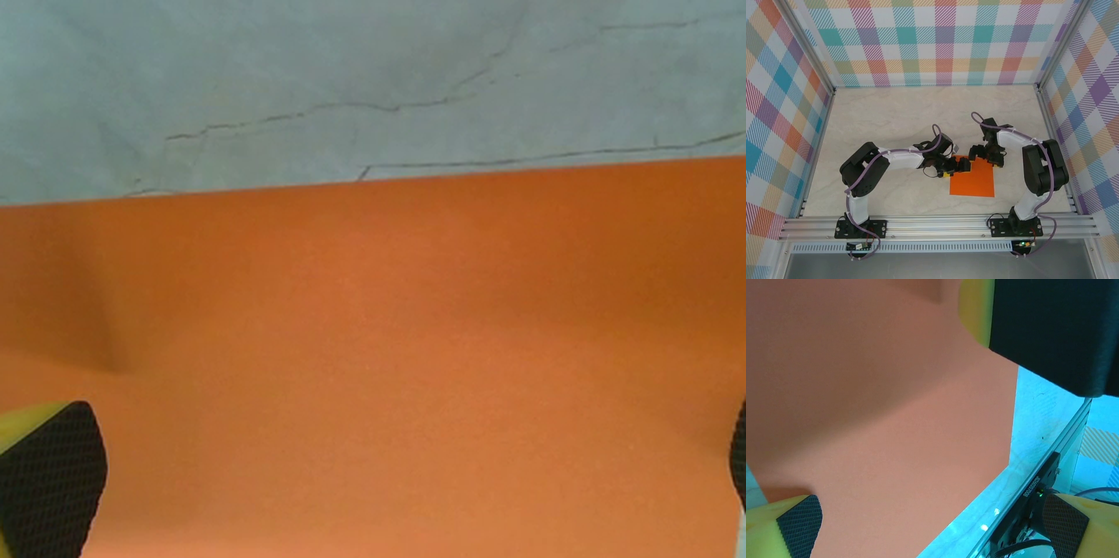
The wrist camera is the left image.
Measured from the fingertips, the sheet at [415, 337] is 1.4 cm away.
